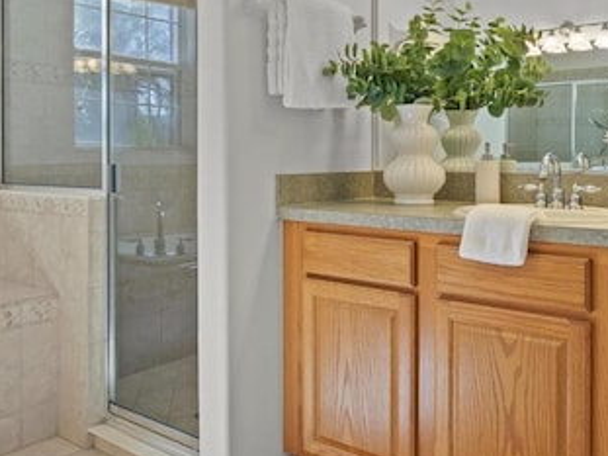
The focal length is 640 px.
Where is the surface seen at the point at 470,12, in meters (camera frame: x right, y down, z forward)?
(0.58, -0.75, 2.16)

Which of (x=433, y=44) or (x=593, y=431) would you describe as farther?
(x=433, y=44)

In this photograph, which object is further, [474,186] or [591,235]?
[474,186]

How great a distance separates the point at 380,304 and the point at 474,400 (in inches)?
13.9

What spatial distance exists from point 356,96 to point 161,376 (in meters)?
1.32

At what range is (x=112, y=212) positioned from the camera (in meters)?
2.55

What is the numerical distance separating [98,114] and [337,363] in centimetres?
147

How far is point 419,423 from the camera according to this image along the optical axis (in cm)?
183

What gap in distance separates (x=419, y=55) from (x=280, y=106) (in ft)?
1.60

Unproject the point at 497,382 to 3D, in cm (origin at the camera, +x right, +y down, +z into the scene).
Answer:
(49, 38, 166)

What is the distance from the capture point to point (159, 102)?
2537 mm

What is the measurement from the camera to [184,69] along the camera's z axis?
8.04 feet

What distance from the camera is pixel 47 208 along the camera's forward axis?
265 centimetres

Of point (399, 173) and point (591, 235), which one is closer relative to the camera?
point (591, 235)

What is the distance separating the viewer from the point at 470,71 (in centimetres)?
203

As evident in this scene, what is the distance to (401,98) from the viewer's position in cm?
205

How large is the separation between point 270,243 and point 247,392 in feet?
1.50

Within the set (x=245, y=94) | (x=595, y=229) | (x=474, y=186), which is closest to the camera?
(x=595, y=229)

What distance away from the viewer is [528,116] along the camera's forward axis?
209cm

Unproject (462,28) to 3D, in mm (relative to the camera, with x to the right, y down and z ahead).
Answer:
(557, -702, 2175)

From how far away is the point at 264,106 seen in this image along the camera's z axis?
6.42 feet

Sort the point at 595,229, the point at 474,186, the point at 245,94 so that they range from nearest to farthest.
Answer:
the point at 595,229 → the point at 245,94 → the point at 474,186

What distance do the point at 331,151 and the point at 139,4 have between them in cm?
106
